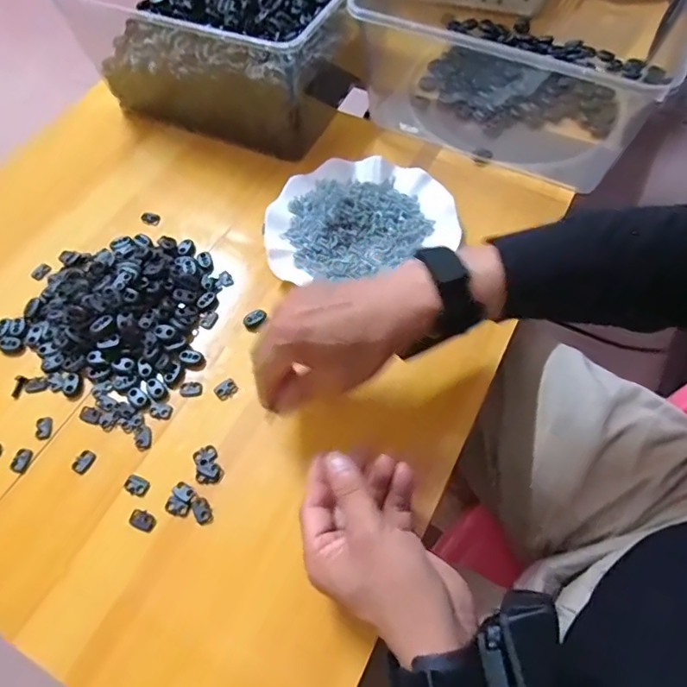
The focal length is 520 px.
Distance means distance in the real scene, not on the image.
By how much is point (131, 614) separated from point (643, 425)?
451mm

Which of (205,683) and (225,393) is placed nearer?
(205,683)

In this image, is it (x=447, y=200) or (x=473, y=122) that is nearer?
(x=447, y=200)

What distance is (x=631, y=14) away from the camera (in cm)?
78.4

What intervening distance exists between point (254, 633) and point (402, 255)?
341mm

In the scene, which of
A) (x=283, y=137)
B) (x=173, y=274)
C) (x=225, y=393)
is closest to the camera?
(x=225, y=393)

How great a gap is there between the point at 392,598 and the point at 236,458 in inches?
6.85

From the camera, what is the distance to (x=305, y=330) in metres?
0.328

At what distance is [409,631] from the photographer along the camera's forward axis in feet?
0.937

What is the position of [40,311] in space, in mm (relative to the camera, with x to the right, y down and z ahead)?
(-279, -30, 483)

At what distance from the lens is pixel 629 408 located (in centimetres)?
49.3

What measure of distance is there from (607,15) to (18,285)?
893 mm

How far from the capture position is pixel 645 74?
627mm

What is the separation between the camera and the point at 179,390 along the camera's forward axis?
445 millimetres

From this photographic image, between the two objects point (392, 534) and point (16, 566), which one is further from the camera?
point (16, 566)

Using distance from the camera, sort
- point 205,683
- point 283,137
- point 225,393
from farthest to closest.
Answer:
point 283,137 → point 225,393 → point 205,683

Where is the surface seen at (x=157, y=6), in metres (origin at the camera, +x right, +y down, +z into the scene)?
(-0.221, -0.400, 0.620)

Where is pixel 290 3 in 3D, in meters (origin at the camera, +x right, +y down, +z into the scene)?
(-0.060, -0.387, 0.594)

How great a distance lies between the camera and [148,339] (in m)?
0.458

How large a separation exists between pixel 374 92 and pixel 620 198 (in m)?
1.120

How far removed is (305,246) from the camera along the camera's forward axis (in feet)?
1.647

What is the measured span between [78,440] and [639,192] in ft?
5.223

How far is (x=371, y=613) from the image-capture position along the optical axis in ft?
0.976
